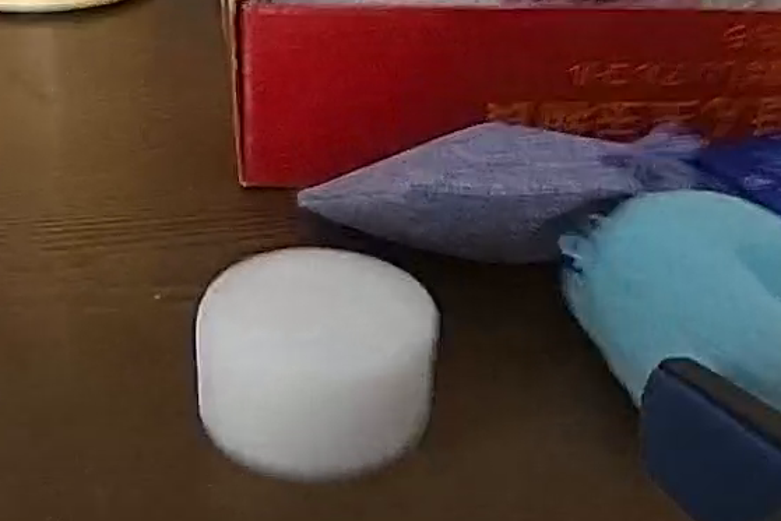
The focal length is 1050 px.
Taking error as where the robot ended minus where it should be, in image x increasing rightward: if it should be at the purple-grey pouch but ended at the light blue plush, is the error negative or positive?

Positive.

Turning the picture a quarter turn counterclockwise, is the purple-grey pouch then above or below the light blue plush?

Below.

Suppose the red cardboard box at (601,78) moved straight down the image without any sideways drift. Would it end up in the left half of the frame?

No.

